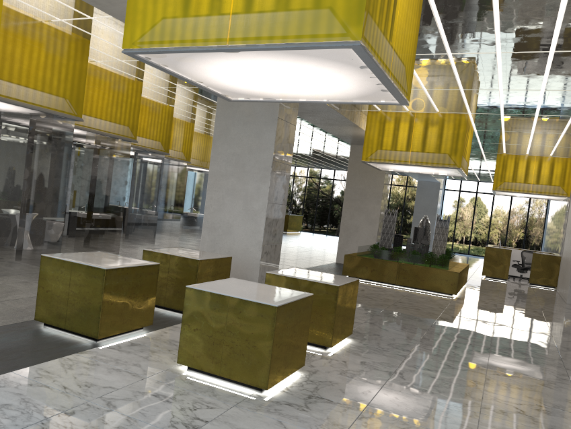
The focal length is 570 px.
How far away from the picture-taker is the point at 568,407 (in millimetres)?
9278

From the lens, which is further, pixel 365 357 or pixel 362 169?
pixel 362 169

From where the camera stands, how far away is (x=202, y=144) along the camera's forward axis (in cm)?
3353

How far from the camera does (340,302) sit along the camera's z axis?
10252 mm

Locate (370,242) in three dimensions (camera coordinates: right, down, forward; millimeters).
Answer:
(3568, 1214, 26878)

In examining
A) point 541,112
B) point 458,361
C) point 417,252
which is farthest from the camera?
point 417,252

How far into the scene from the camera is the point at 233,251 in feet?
45.8

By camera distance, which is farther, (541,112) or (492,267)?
(492,267)

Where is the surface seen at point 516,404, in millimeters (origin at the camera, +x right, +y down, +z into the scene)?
(3103, 2639, 8970)

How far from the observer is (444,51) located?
1293 centimetres

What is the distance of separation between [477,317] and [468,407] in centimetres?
879

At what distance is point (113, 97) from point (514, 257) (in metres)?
23.5

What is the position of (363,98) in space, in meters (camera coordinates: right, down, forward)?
(1.16, -1.79, 9.39)

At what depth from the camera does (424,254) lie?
21.4m

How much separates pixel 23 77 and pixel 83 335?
6.53 m

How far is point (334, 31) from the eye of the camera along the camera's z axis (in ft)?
21.0

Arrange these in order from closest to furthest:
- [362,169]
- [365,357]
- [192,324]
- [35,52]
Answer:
[192,324]
[365,357]
[35,52]
[362,169]

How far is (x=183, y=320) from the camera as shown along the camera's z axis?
24.9 feet

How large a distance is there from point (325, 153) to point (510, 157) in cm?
1190

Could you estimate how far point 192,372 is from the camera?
7.65 m

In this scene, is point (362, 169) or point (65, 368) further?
point (362, 169)

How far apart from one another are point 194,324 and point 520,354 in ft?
25.3

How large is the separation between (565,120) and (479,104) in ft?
10.6
